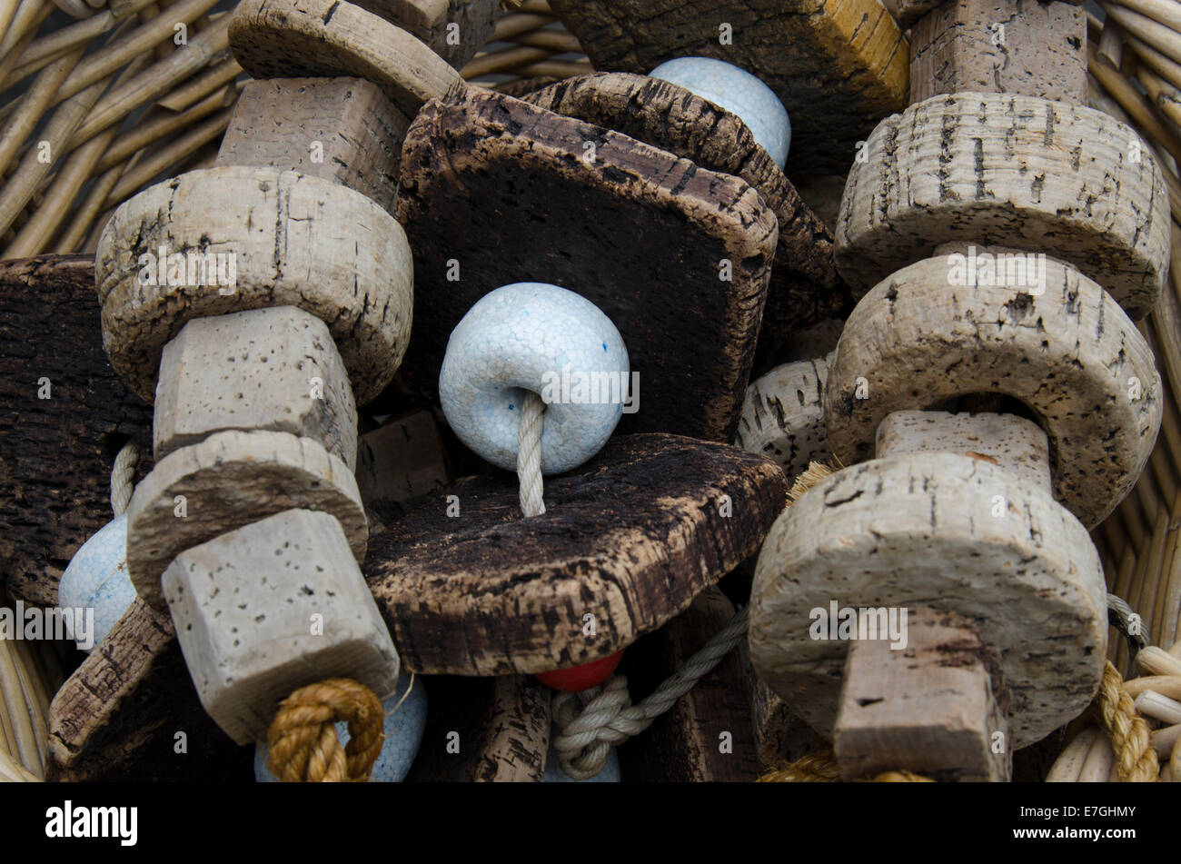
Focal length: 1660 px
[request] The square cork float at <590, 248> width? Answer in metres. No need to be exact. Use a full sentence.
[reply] The physical width of the square cork float at <590, 248> comes out to 0.14 metres.
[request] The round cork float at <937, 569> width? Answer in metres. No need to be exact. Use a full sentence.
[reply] The physical width of the round cork float at <937, 569> comes out to 0.10 metres.
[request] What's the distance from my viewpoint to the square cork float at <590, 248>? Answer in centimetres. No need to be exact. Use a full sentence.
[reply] The camera is separated from the square cork float at <590, 248> by 59 centimetres.
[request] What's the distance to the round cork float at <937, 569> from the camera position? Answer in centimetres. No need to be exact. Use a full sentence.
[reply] The round cork float at <937, 569> is at a depth of 48 centimetres.
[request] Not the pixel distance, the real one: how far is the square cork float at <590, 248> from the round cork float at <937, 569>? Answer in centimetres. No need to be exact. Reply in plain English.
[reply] Straight-line distance, the square cork float at <590, 248> to the round cork float at <937, 569>: 18 centimetres.
